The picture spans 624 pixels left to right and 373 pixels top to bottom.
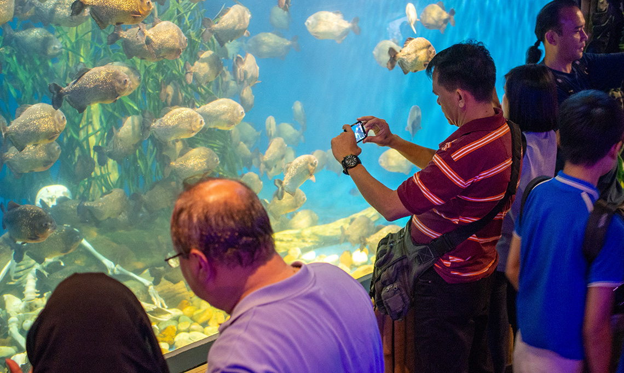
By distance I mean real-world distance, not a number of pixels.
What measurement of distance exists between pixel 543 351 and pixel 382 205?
2.72 feet

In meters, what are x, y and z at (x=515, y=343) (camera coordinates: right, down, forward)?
(0.87, 0.67, 1.68)

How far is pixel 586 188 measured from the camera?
144 centimetres

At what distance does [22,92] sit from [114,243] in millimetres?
3982

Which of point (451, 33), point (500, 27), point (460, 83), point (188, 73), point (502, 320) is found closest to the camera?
point (460, 83)

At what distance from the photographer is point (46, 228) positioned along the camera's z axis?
3.90 metres

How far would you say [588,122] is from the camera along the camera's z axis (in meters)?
1.44

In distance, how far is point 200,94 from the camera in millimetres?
7332

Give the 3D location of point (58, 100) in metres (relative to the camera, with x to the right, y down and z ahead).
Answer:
(-2.62, -0.89, 4.08)

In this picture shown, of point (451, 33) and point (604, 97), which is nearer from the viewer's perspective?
point (604, 97)

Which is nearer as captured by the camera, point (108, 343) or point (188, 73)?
point (108, 343)

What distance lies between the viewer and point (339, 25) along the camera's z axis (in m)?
10.1

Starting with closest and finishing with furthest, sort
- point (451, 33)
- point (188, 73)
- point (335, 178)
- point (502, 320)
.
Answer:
point (502, 320) < point (188, 73) < point (451, 33) < point (335, 178)

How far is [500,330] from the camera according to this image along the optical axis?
2277mm

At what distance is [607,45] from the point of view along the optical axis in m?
3.61

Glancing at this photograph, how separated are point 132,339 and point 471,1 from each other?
1796 centimetres

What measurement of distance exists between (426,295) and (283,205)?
5111 millimetres

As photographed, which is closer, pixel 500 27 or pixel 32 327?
pixel 32 327

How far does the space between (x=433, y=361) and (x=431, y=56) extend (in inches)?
98.0

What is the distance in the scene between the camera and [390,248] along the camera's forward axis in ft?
7.02

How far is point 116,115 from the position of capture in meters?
7.03

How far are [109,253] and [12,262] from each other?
2.00 metres

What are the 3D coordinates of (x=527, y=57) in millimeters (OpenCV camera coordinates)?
(1692, -1013, 3100)
